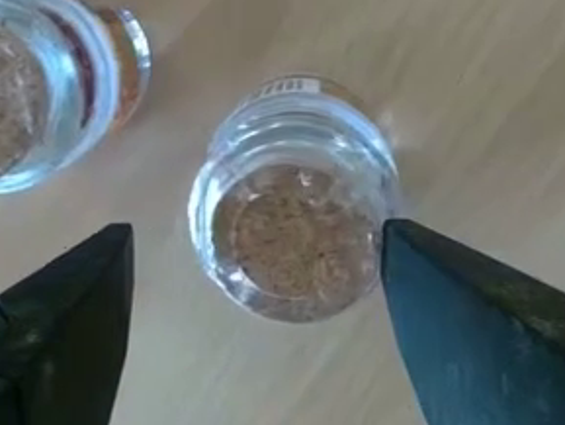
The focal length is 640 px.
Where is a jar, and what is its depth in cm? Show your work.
Location: (294, 202)
Opposite edges: (202, 166), (379, 227)
Size in pixels = √((379 − 202)² + (227 − 166)²) = 187 px
Actual size ≈ 3.2 cm
Distance from the camera = focal length × actual size / size in pixels = 640 × 3.2 / 187 = 11.0 cm
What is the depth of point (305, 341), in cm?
17.7
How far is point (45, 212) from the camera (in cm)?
18.3
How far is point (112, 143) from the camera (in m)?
0.176
